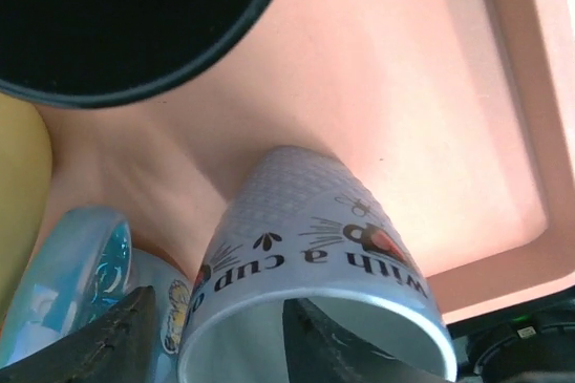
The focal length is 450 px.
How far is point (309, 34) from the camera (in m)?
0.144
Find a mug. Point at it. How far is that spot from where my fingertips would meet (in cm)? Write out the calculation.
Where the fingertips would meet: pixel (216, 298), depth ≈ 14.9 cm
Mug: pixel (305, 242), depth ≈ 10.8 cm
Forward = object depth - fingertip depth = 10.8 - 14.9 = -4.1 cm
Right of the fingertips ≈ 2.2 cm
Down from the fingertips ≈ -1.8 cm
Straight-line distance = √(forward² + right² + down²) = √((-4.1)² + 2.2² + (-1.8)²) = 5.0 cm
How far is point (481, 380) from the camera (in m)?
0.245
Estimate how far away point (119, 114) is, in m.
0.165
